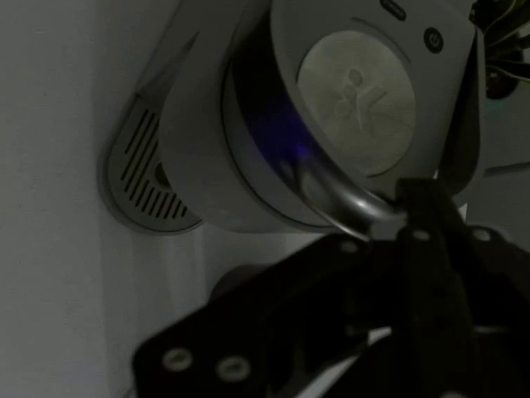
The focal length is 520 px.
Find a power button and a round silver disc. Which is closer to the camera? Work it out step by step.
Power button: at (433, 35), depth ~ 25.2 cm
Round silver disc: at (355, 86), depth ~ 22.3 cm
Comparison: 22.3 < 25.2
Answer: round silver disc
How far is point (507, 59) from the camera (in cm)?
58.7
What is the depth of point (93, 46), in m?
0.46
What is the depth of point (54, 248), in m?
0.42
